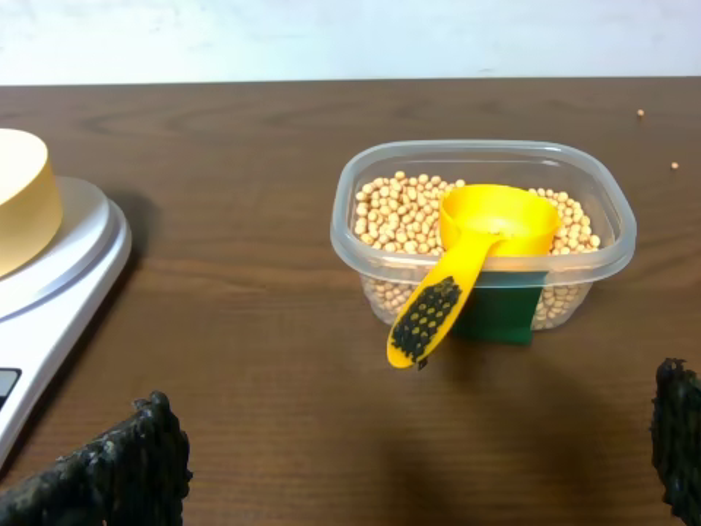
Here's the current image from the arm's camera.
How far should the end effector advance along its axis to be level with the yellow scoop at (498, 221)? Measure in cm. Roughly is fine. ~19 centimetres
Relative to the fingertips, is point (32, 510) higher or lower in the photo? lower
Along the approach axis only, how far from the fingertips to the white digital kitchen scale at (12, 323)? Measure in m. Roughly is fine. ~0.15 metres
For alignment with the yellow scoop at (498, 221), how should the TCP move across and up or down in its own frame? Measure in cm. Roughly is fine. right 5 centimetres and down 2 centimetres
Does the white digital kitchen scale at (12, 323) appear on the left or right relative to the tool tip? left
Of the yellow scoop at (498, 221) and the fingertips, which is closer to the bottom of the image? the fingertips
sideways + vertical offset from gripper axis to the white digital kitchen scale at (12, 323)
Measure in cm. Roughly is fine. left 22 centimetres and down 7 centimetres
